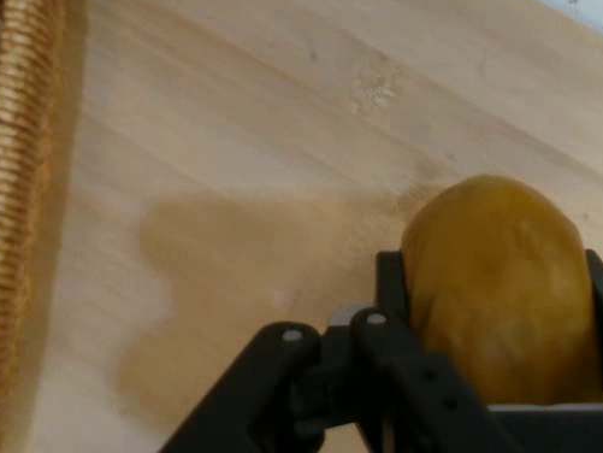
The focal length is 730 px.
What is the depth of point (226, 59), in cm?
25.5
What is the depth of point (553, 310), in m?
0.145
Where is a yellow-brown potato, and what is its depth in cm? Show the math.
Pixel: (500, 287)
Edge pixels: (411, 303), (590, 282)
Apparent span = sqrt((590 - 411)**2 + (303 - 282)**2) = 180 px
True span ~ 3.8 cm
Depth = focal length * true span / apparent span = 730 * 3.8 / 180 = 15.4 cm
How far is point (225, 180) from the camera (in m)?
0.247
